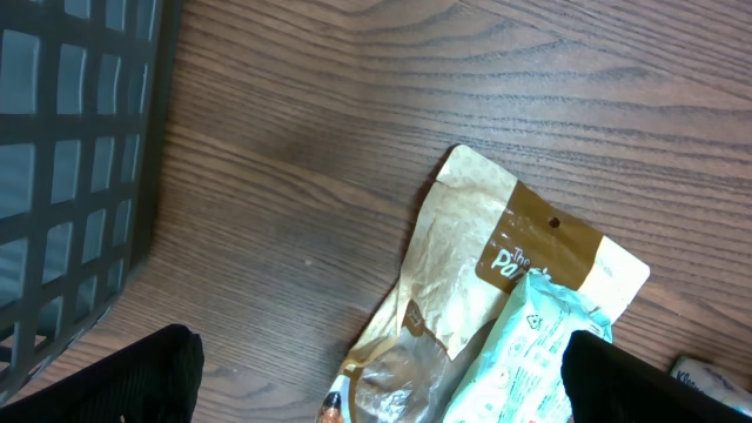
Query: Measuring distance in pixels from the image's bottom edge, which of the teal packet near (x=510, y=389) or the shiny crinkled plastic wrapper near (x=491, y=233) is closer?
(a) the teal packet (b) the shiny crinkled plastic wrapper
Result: a
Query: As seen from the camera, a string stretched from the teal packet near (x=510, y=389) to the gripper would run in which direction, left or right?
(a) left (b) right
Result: a
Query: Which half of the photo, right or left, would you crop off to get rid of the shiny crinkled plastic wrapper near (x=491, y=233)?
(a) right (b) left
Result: a
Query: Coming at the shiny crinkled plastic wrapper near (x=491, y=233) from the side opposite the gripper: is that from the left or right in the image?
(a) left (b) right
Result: b
